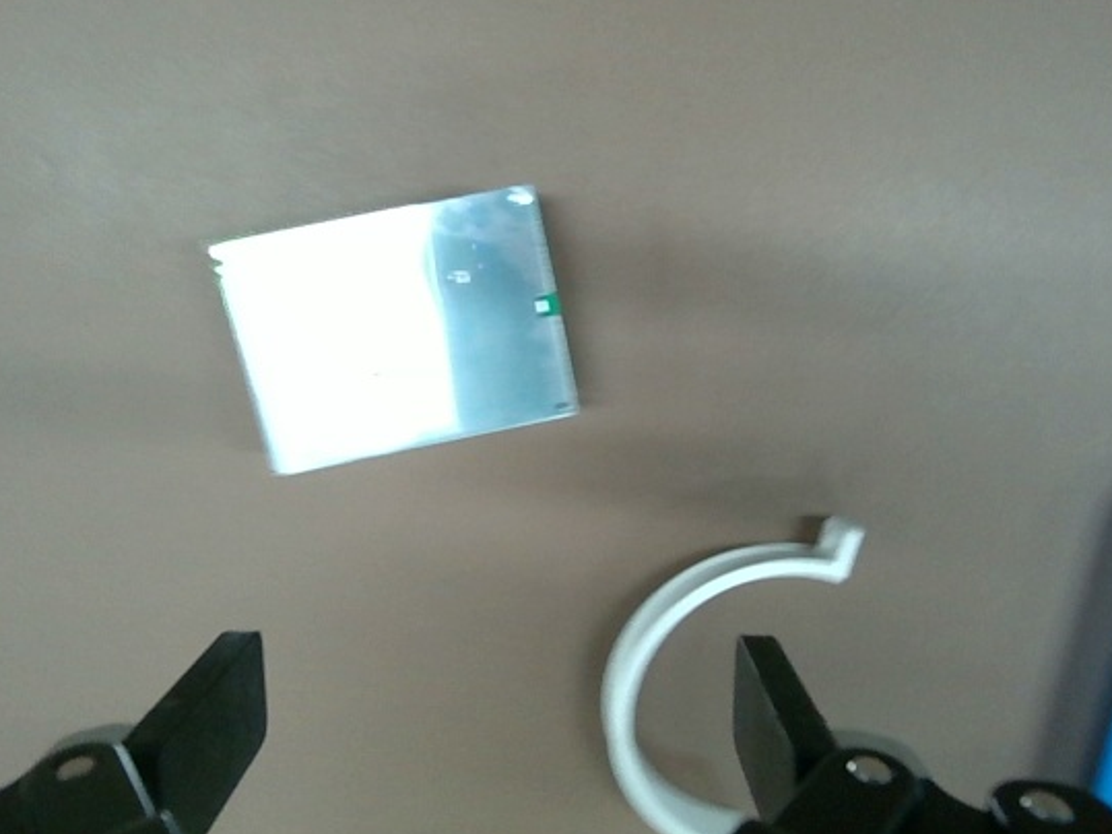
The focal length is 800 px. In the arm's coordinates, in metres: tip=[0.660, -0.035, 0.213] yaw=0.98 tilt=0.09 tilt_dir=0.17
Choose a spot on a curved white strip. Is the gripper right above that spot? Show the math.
Curved white strip: pixel (696, 822)
Where the gripper would land: (497, 437)
Gap right in the image ≈ 0.094 m
Gap up in the image ≈ -0.203 m
Image right, in the arm's axes = (cos(yaw), sin(yaw)) = (cos(0.98), sin(0.98)) = (0.557, 0.830)
Image up, in the arm's axes = (-sin(yaw), cos(yaw)) = (-0.830, 0.557)
Move = gap right * image right + gap up * image up = 0.094 * (0.557, 0.830) + (-0.203) * (-0.830, 0.557) = (0.221, -0.035) m
Target = tip + move = (0.660, -0.035) + (0.221, -0.035) = (0.881, -0.070) m
Distance to move = sqrt(0.221^2 + (-0.035)^2) = 0.224 m
Lined up (within 0.02 m)? 0.224 >= 0.02, so no
